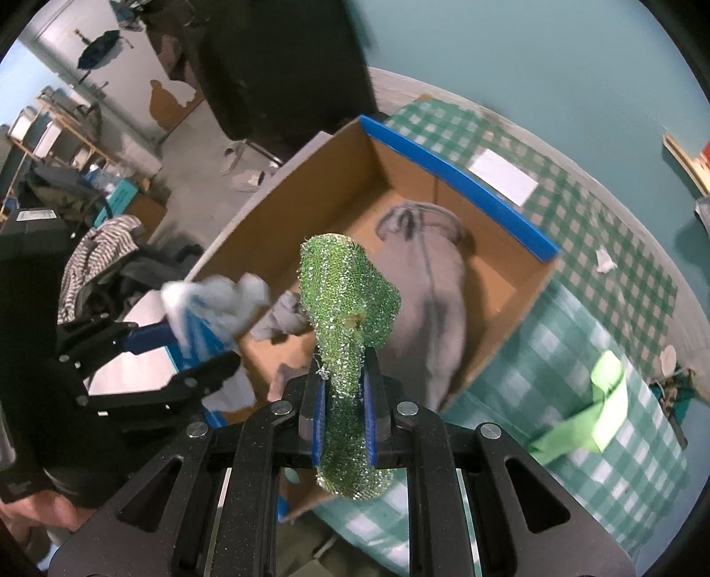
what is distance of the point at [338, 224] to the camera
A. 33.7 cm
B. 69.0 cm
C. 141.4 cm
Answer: A
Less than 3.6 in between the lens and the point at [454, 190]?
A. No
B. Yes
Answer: A
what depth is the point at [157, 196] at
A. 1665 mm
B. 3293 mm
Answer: A
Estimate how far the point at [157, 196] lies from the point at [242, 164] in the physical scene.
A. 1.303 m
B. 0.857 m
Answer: B
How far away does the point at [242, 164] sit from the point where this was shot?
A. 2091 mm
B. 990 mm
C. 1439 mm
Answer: C
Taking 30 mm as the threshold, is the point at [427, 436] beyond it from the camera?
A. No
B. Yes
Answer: B
